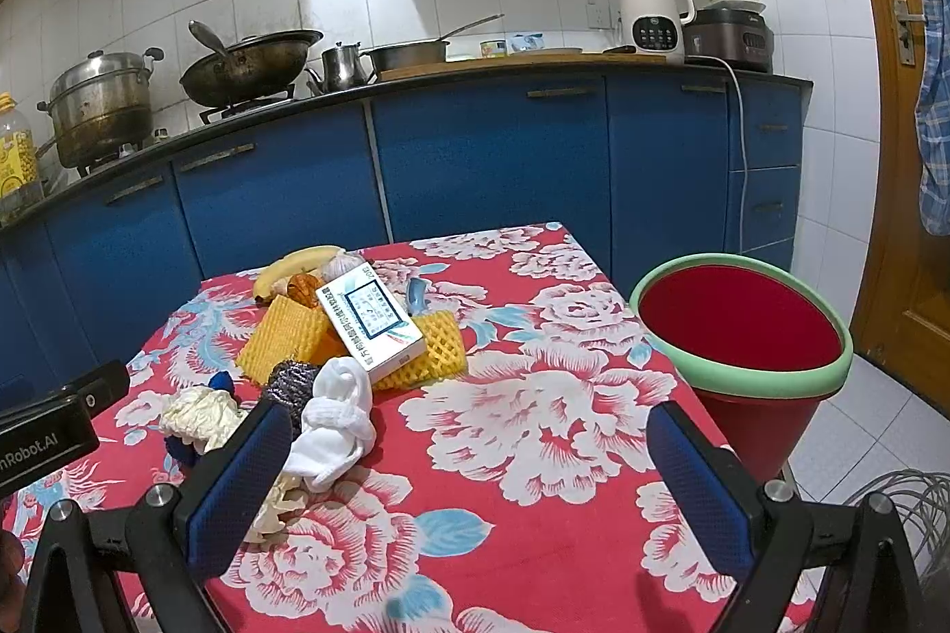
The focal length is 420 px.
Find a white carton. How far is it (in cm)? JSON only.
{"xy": [367, 314], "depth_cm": 30.2}
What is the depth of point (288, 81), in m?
0.833
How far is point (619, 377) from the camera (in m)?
0.279
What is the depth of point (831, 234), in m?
0.950
